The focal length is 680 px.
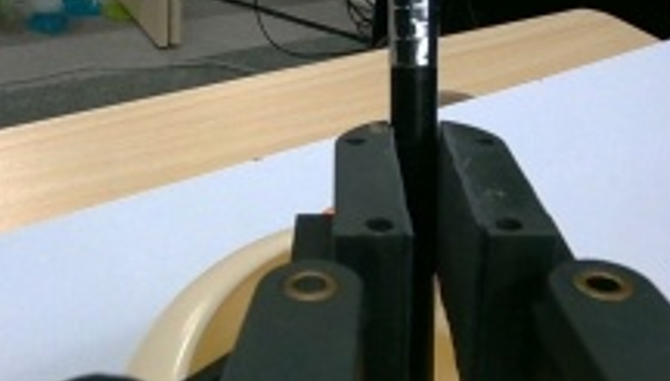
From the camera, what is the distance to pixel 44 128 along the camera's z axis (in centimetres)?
34.7

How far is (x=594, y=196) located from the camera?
1.074ft

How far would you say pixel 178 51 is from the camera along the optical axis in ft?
5.70

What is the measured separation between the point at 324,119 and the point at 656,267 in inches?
7.52

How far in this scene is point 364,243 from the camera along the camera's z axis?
0.250 ft

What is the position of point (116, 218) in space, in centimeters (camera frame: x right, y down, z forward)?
(-8.6, 1.1, 27.2)

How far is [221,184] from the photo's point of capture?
296 mm

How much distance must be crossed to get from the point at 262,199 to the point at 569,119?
0.20 meters

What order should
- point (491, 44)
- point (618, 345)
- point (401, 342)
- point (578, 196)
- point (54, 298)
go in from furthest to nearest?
point (491, 44) > point (578, 196) > point (54, 298) > point (401, 342) > point (618, 345)

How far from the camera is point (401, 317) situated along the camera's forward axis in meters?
0.08

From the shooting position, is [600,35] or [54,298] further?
[600,35]

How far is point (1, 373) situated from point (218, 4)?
187.0 cm

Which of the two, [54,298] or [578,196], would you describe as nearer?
[54,298]

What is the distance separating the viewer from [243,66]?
5.601 ft

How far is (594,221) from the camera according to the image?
0.31 meters

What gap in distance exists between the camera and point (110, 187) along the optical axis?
31.9 cm

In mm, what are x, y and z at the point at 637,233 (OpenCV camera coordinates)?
(140, 20, 309)

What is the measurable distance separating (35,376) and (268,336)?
179 mm

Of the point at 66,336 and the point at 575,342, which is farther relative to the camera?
the point at 66,336

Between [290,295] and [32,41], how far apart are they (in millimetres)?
1818

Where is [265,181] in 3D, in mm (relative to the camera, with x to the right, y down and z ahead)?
(-31, -5, 303)

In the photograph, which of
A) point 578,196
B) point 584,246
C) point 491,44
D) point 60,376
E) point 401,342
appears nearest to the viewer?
point 401,342

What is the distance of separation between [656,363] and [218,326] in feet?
0.21
